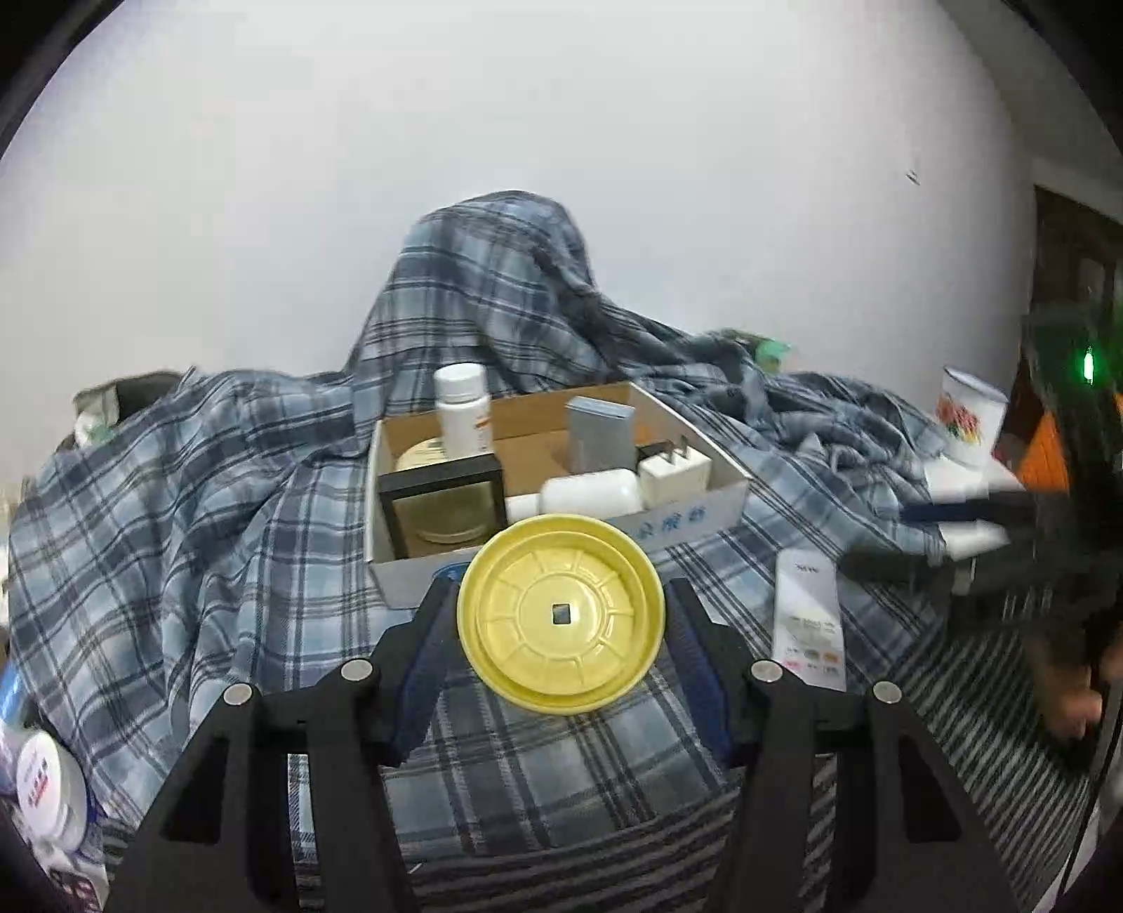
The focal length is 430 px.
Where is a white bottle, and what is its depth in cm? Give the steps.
Location: (462, 385)
Endpoints: (438, 414), (489, 405)
Size in pixels = sqrt((489 - 438)**2 + (414 - 405)**2) = 52 px
Actual size ~ 3.2 cm
Distance from the camera = focal length * actual size / size in pixels = 430 * 3.2 / 52 = 26.5 cm
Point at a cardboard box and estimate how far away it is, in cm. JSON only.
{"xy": [528, 426], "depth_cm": 40.0}
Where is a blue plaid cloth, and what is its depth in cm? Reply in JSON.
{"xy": [231, 515], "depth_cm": 24.9}
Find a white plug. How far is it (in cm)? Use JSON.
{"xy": [676, 473], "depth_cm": 26.3}
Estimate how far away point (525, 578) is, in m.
0.122
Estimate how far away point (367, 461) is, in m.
0.343
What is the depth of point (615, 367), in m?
0.459
